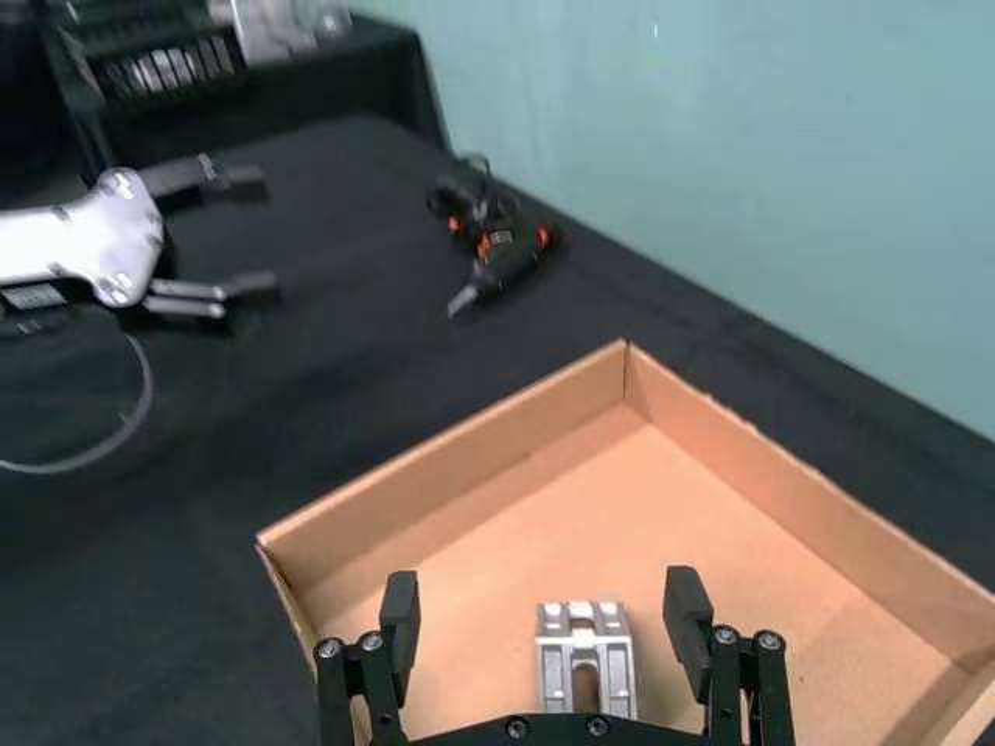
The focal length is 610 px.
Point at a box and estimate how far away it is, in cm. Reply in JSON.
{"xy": [610, 474], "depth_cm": 30.8}
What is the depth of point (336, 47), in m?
1.075
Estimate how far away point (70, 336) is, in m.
0.433
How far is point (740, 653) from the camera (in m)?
0.132
